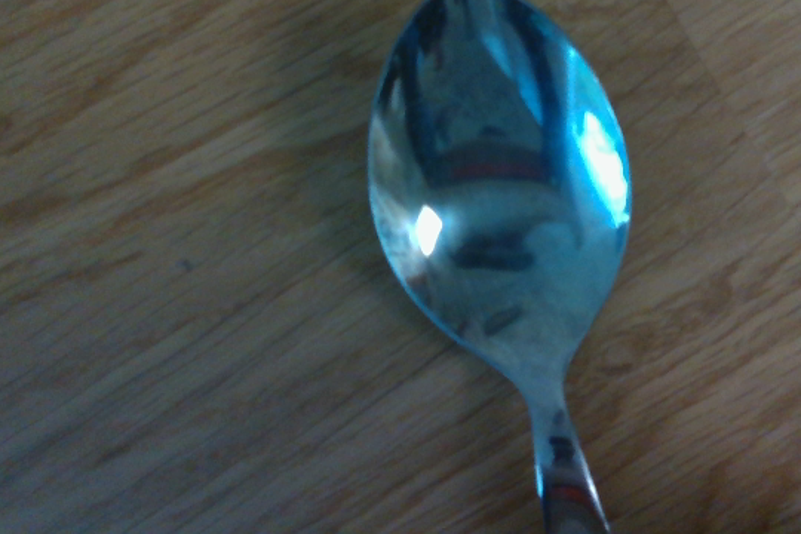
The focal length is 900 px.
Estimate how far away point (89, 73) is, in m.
0.16
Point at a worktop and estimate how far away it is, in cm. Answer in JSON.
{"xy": [155, 267], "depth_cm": 15.8}
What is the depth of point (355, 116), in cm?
16.1
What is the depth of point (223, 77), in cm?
16.3
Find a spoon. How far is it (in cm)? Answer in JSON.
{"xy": [496, 195], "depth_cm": 13.5}
